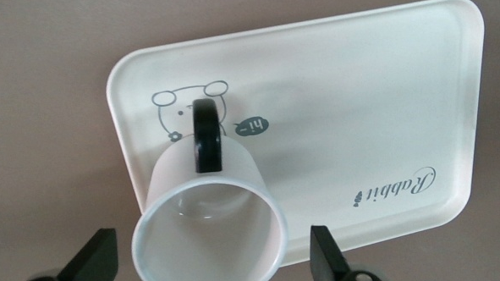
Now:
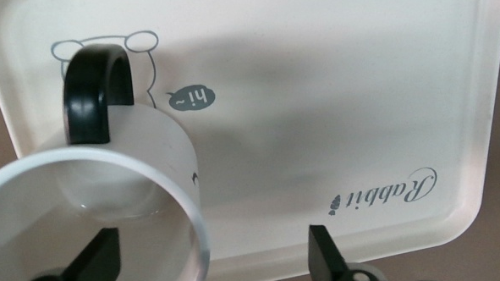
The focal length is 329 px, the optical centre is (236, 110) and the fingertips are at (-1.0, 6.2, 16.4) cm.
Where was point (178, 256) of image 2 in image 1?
[260, 239]
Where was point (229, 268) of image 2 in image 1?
[293, 248]
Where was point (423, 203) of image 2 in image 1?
[426, 194]
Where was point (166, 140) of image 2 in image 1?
[247, 162]
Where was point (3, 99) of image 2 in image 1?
[122, 137]
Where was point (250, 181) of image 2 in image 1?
[295, 184]
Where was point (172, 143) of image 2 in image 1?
[250, 163]
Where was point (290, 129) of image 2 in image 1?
[324, 145]
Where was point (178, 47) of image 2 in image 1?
[242, 91]
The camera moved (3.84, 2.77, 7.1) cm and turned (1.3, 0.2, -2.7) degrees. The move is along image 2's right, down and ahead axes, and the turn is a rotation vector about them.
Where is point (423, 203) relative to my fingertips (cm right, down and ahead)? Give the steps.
Same point in image 1: (426, 194)
Lens distortion: small
Corrected for the turn = (426, 194) rotated by (-1.3, -0.2, 2.7) degrees = (421, 211)
Parallax in y = 211 - 203 = 8 px, too small to triangulate
Estimated depth: about 25.1 cm
Right of the camera: about 14.4 cm
Down from the camera: about 7.2 cm
From the fingertips = (right, down, depth) - fingertips = (14.4, 7.2, 25.1) - (-1.0, 6.2, 16.4) = (15.4, 1.0, 8.7) cm
Is that point where the fingertips would close? no
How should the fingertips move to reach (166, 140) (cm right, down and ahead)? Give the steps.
Same point in image 1: (247, 162)
Lens distortion: small
Corrected for the turn = (247, 162) rotated by (-1.3, -0.2, 2.7) degrees = (243, 170)
Parallax in x = 243 - 166 = 77 px
Pixels from centre = 243 - 236 = 7 px
Depth = (focal length * move right - pixels from centre * move ahead) / parallax = (329 * 3.84 - 7 * 7.1) / 77 = (1263.36 - 49.7) / 77 = 1213.66 / 77 = 15.8 cm
Right of the camera = (x - centre x) * depth / focal length = (166 - 236) * 15.8 / 329 = -3.4 cm
Down from the camera = (y - centre y) * depth / focal length = (140 - 110) * 15.8 / 329 = 1.4 cm
From the fingertips = (right, down, depth) - fingertips = (-3.4, 1.4, 15.8) - (-1.0, 6.2, 16.4) = (-2.4, -4.8, -0.6) cm
Is that point where the fingertips would close? no
